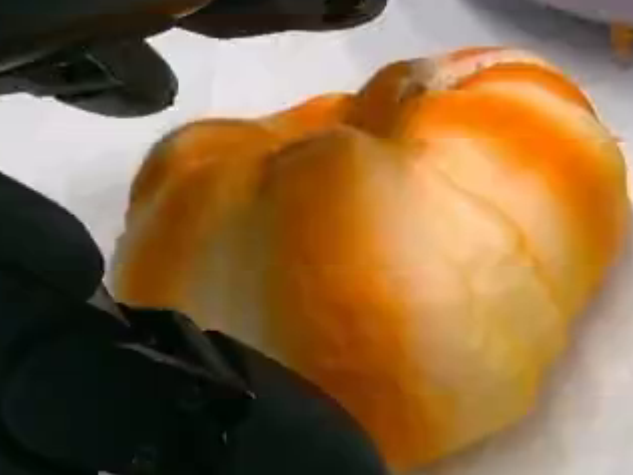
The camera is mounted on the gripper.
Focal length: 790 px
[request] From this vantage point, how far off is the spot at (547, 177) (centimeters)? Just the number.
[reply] 14.1
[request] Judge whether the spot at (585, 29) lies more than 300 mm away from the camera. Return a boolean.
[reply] False
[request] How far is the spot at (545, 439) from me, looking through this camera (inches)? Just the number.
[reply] 6.0
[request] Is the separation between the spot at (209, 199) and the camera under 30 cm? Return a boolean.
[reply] True
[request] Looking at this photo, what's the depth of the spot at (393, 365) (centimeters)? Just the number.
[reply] 12.7
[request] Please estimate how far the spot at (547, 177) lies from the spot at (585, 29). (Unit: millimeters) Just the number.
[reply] 98
